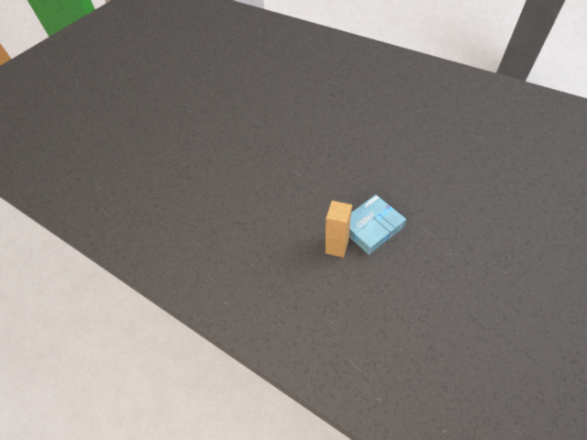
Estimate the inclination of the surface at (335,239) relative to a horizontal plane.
90°.
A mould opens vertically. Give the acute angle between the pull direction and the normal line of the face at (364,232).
0°.
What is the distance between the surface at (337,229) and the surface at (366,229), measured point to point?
8 centimeters.
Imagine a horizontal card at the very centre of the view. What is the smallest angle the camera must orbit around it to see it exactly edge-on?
55°.
